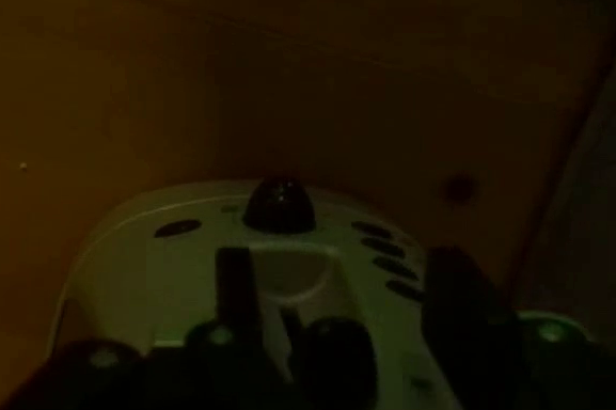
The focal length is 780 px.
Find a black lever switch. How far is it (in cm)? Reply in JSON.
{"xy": [335, 371], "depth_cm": 20.3}
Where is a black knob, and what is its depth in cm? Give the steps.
Pixel: (279, 205)
Endpoints: (247, 206), (313, 206)
Size in pixels = 313 - 247 = 66 px
Physical size: about 2.4 cm
Distance from the camera = focal length * physical size / size in pixels = 780 * 2.4 / 66 = 28.4 cm
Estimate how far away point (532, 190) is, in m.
0.351
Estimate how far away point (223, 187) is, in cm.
33.1
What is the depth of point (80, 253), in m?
0.333
